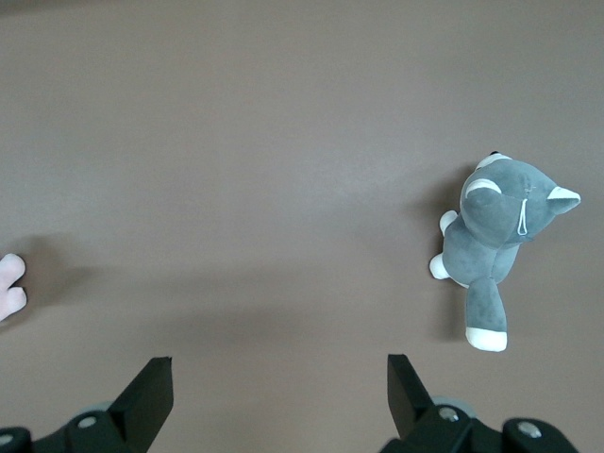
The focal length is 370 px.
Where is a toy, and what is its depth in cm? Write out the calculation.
Pixel: (13, 299)
Opposite edges: (13, 254), (13, 313)
Span in pixels = 313 - 254 = 59 px
Physical span ≈ 9.6 cm
Distance = focal length * physical span / span in pixels = 370 * 9.6 / 59 = 60.2 cm
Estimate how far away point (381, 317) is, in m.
0.60
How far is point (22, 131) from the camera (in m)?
0.60
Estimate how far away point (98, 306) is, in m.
0.60
